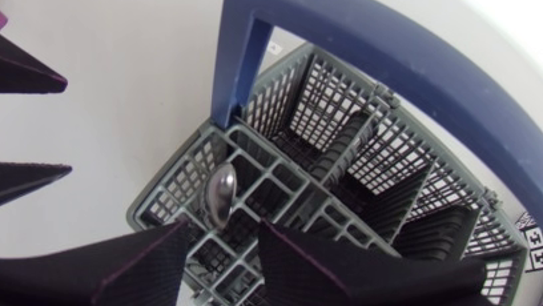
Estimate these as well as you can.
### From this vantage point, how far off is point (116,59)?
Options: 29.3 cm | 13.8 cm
29.3 cm

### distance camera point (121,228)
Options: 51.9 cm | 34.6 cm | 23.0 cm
23.0 cm

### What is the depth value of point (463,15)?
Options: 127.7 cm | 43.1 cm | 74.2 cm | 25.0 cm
43.1 cm

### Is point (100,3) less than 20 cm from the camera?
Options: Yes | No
No

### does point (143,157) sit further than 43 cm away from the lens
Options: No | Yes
No

